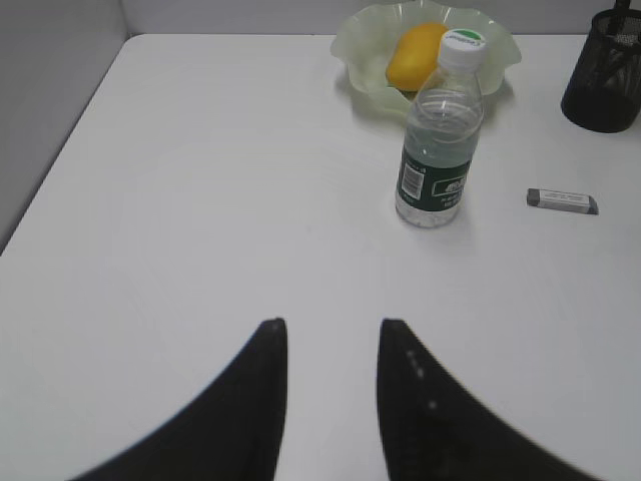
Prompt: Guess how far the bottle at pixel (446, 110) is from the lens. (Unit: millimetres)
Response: 368 mm

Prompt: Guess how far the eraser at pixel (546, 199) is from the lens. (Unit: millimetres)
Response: 461 mm

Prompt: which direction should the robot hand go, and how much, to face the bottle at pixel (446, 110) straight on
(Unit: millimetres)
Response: Right: 89 mm; up: 22 mm

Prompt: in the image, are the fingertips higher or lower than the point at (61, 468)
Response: Higher

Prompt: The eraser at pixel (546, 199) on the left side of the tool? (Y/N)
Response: N

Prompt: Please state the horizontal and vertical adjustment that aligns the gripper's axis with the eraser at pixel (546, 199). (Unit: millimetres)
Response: Right: 205 mm; down: 69 mm

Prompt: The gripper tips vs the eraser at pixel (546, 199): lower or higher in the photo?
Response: Lower

